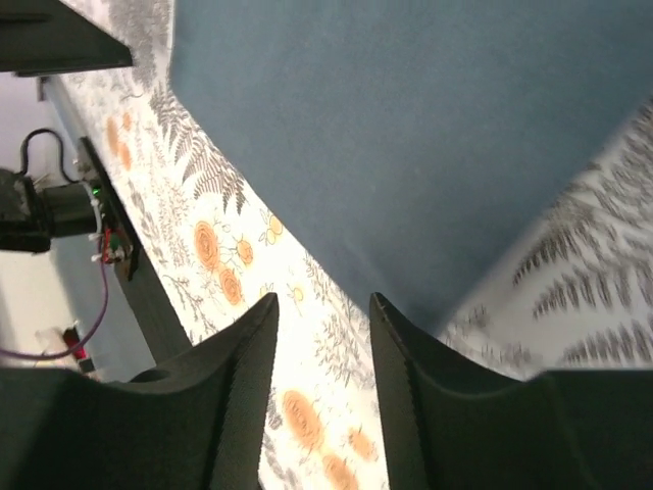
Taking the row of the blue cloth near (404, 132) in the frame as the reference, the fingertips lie below it.
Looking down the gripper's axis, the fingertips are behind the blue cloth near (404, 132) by 5.8 cm.
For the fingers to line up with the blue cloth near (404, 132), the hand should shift 3.2 cm right.
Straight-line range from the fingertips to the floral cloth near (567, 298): 8.2 cm.
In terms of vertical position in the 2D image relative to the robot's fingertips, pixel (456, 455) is further down.
